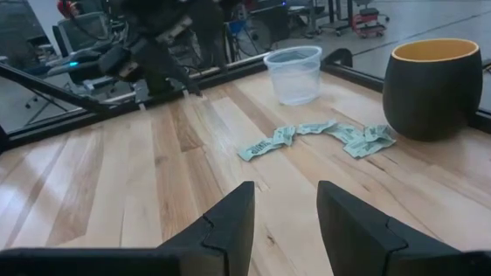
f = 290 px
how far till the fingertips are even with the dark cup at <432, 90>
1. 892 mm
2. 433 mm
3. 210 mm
3
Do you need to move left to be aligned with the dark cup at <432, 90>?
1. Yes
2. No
2
